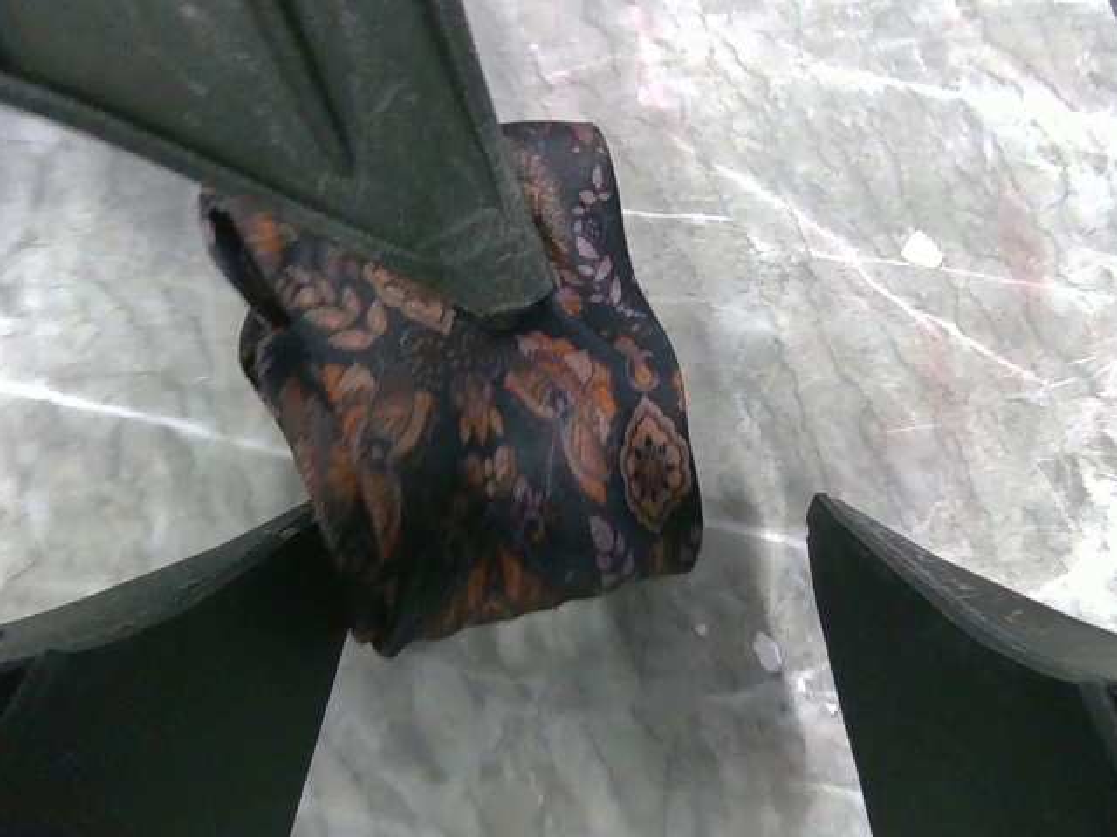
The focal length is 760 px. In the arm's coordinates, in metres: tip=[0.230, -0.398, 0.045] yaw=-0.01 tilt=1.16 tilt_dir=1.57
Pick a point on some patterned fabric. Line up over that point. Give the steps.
Patterned fabric: pixel (484, 435)
Going straight down, the gripper lands at: (588, 511)
Offset right in the picture ~ -0.014 m
Offset up in the picture ~ 0.007 m
Picture right, in the arm's axes = (cos(yaw), sin(yaw)) = (cos(-0.01), sin(-0.01)) = (1.000, -0.010)
Picture up, in the arm's axes = (-sin(yaw), cos(yaw)) = (0.010, 1.000)
Move = offset right * picture right + offset up * picture up = -0.014 * (1.000, -0.010) + 0.007 * (0.010, 1.000) = (-0.014, 0.007) m
Goal = tip + move = (0.230, -0.398) + (-0.014, 0.007) = (0.216, -0.391) m
Length of the move = sqrt((-0.014)**2 + 0.007**2) = 0.016 m
Lined up before the move (within 0.02 m)? 0.016 < 0.02, so yes
